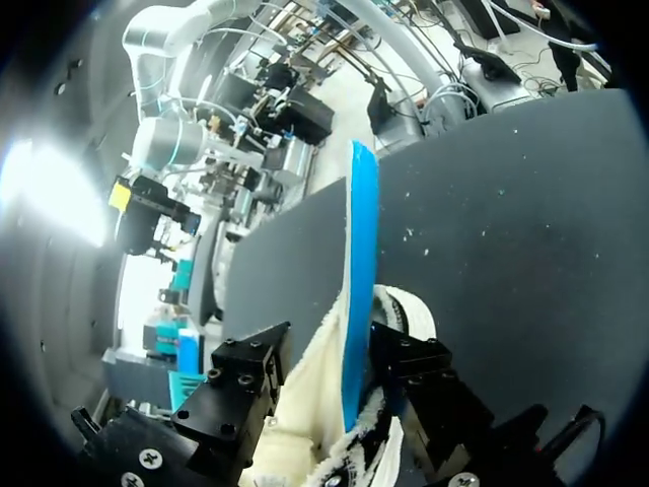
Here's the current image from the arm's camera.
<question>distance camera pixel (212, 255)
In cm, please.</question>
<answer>about 108.8cm</answer>
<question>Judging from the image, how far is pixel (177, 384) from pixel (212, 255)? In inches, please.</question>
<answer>about 34.3in</answer>
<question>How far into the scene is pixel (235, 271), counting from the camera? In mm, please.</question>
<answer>about 540mm</answer>
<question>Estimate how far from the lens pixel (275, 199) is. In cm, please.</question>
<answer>about 214.5cm</answer>
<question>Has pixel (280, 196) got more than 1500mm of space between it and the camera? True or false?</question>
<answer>true</answer>
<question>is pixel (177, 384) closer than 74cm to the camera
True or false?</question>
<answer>true</answer>
